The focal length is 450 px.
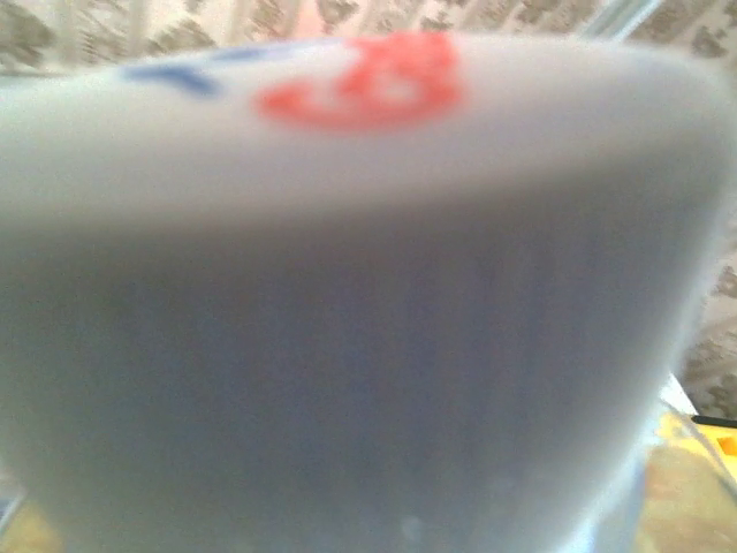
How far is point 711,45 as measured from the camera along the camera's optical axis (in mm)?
565

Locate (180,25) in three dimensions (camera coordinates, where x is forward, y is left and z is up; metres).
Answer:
(0.412, 0.178, 0.233)

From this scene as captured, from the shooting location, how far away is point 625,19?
625 mm

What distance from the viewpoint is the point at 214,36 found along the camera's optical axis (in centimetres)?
43.5

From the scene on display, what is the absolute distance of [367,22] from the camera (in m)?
0.49

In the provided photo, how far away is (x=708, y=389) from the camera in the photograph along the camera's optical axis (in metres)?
0.62

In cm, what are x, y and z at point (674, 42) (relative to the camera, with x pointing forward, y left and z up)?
(59.6, -40.5, 31.5)

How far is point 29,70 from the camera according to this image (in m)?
0.39

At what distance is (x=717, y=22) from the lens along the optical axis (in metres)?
0.56

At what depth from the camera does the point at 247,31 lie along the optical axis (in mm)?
444

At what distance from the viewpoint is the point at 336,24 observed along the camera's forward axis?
0.48m

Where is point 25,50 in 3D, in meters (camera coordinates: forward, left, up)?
(0.377, 0.294, 0.192)
